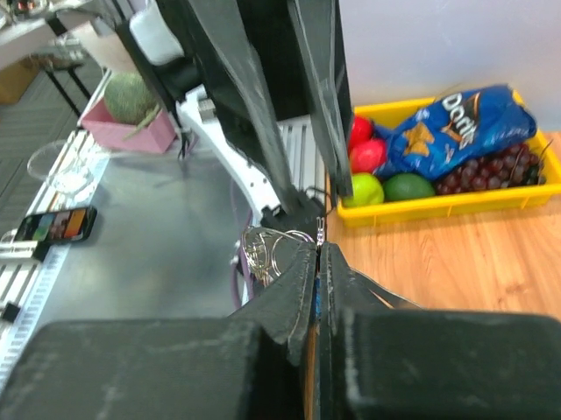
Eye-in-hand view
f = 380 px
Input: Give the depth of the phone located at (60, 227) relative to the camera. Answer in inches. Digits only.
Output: 27.2
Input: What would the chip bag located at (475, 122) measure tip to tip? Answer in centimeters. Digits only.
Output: 22.0
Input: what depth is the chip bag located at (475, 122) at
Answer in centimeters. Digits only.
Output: 62.4
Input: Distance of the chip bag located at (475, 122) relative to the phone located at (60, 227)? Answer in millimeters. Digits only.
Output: 763
